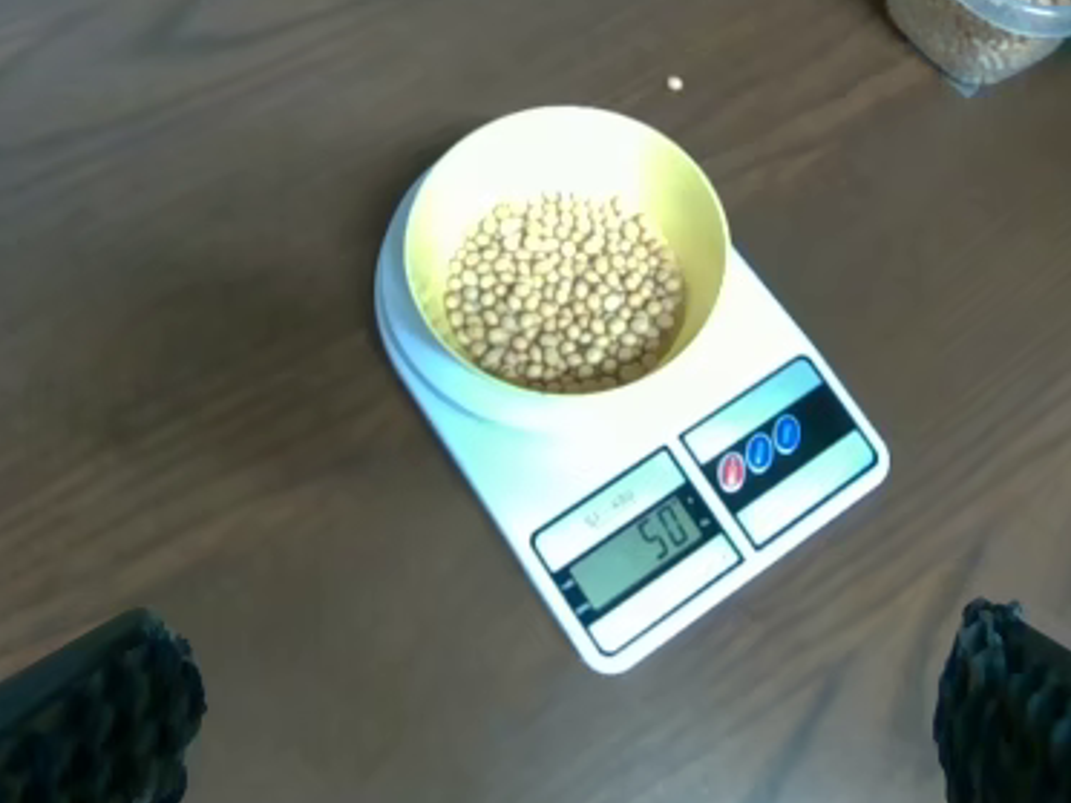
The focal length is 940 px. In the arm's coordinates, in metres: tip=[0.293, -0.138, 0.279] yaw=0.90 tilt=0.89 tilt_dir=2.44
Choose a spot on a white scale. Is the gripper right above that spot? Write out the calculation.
White scale: pixel (657, 507)
Spot straight below the gripper: (540, 743)
Gap right in the image: about 0.044 m
Gap up in the image: about 0.087 m
Image right, in the arm's axes = (cos(yaw), sin(yaw)) = (cos(0.90), sin(0.90)) = (0.622, 0.783)
Image up, in the arm's axes = (-sin(yaw), cos(yaw)) = (-0.783, 0.622)
Move = gap right * image right + gap up * image up = 0.044 * (0.622, 0.783) + 0.087 * (-0.783, 0.622) = (-0.041, 0.089) m
Goal = tip + move = (0.293, -0.138) + (-0.041, 0.089) = (0.252, -0.049) m
Length of the move = sqrt((-0.041)^2 + 0.089^2) = 0.098 m
Lined up (within 0.02 m)? 0.098 >= 0.02, so no
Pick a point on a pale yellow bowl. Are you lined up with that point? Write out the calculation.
Pale yellow bowl: pixel (548, 151)
Spot straight below the gripper: (540, 743)
Gap right in the image: about -0.003 m
Gap up in the image: about 0.220 m
Image right, in the arm's axes = (cos(yaw), sin(yaw)) = (cos(0.90), sin(0.90)) = (0.622, 0.783)
Image up, in the arm's axes = (-sin(yaw), cos(yaw)) = (-0.783, 0.622)
Move = gap right * image right + gap up * image up = -0.003 * (0.622, 0.783) + 0.220 * (-0.783, 0.622) = (-0.174, 0.134) m
Goal = tip + move = (0.293, -0.138) + (-0.174, 0.134) = (0.119, -0.004) m
Length of the move = sqrt((-0.174)^2 + 0.134^2) = 0.220 m
Lined up (within 0.02 m)? 0.220 >= 0.02, so no
